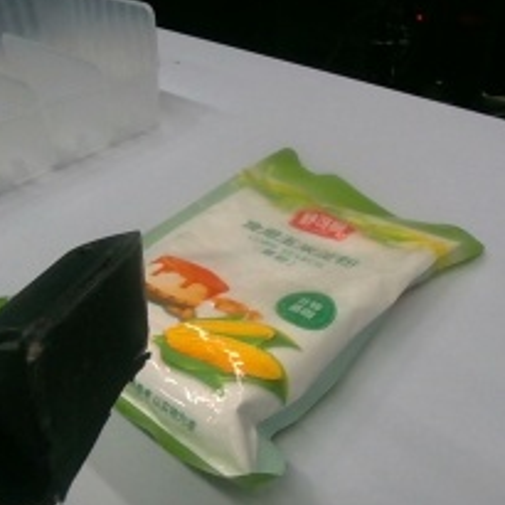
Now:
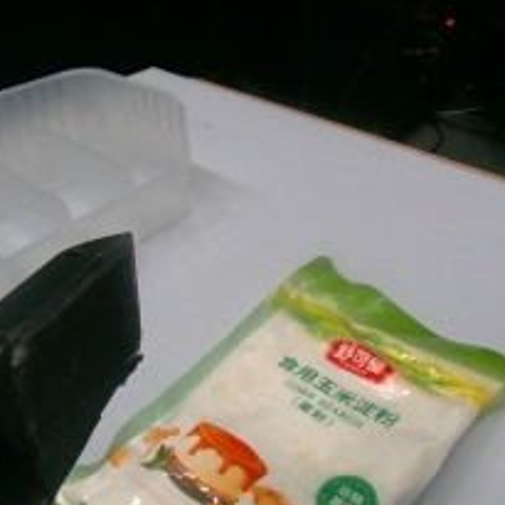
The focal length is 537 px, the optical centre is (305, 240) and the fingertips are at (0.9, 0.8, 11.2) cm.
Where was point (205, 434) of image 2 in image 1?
[168, 263]
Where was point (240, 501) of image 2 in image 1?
[201, 305]
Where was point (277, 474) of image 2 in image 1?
[238, 291]
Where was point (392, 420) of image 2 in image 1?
[352, 264]
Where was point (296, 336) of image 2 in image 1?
[261, 207]
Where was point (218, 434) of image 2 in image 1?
[181, 263]
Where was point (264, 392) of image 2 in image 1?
[228, 242]
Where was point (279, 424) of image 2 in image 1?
[242, 261]
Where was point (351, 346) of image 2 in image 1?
[314, 214]
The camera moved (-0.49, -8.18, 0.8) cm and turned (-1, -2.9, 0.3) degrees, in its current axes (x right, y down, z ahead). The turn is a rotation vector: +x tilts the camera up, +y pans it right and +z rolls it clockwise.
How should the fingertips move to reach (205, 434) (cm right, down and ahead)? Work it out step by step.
Same point in image 1: (168, 263)
Lens distortion: small
Without the rotation = (168, 263) rotated by (1, 2.9, -0.3) degrees = (197, 254)
Shift in y = 254 - 434 = -180 px
Pixels from centre = 254 - 240 = 14 px
Depth = (focal length * move down - pixels from centre * move ahead) / shift = (537 * (-8.18) - 14 * 0.8) / (-180) = (-4392.66 - 11.2) / (-180) = -4403.86 / (-180) = 24.5 cm
Right of the camera = (x - centre x) * depth / focal length = (205 - 305) * 24.5 / 537 = -4.6 cm
Down from the camera = (y - centre y) * depth / focal length = (434 - 240) * 24.5 / 537 = 8.9 cm
Offset = (right, down, depth) - fingertips = (-4.6, 8.9, 24.5) - (0.9, 0.8, 11.2) = (-5.5, 8.1, 13.3) cm
If I closed now, would that point be between the fingertips? no
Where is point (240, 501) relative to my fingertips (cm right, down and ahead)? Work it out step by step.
Same point in image 1: (201, 305)
Lens distortion: small
Without the rotation = (201, 305) rotated by (1, 2.9, -0.3) degrees = (229, 295)
Shift in y = 295 - 501 = -206 px
Pixels from centre = 295 - 240 = 55 px
Depth = (focal length * move down - pixels from centre * move ahead) / shift = (537 * (-8.18) - 55 * 0.8) / (-206) = (-4392.66 - 44) / (-206) = -4436.66 / (-206) = 21.5 cm
Right of the camera = (x - centre x) * depth / focal length = (240 - 305) * 21.5 / 537 = -2.6 cm
Down from the camera = (y - centre y) * depth / focal length = (501 - 240) * 21.5 / 537 = 10.4 cm
Offset = (right, down, depth) - fingertips = (-2.6, 10.4, 21.5) - (0.9, 0.8, 11.2) = (-3.5, 9.6, 10.3) cm
If I closed now, would that point be between the fingertips? no
